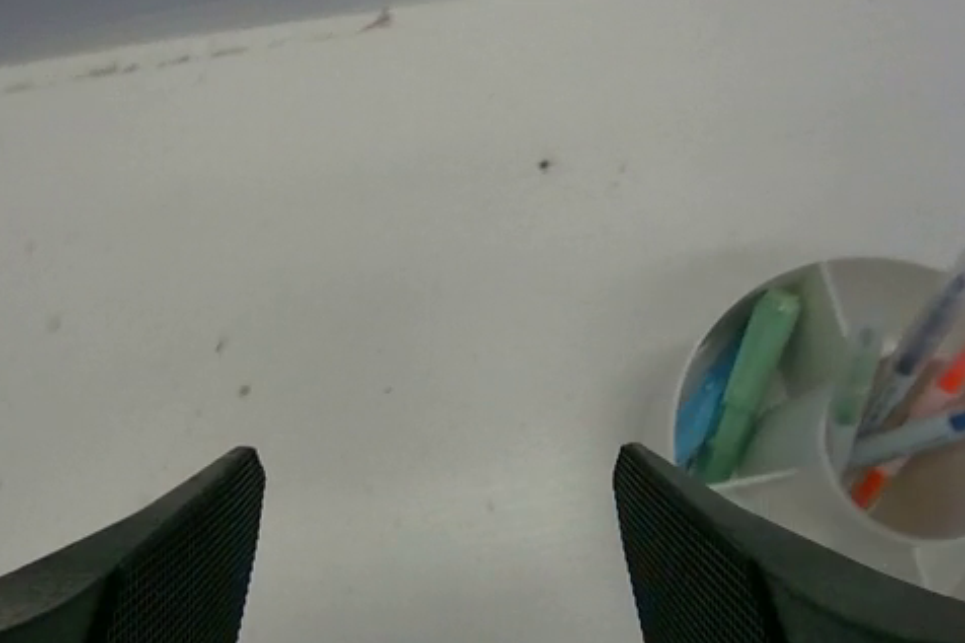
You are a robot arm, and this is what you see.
Along the direction of approach, how far does the blue pen at x=941, y=429 lie ahead of the tips, in inches? Tell me briefly.
=> I'd say 2.4 inches.
Looking at the image, does the blue pen at x=941, y=429 sit to the right of the end effector? True or false?
=> true
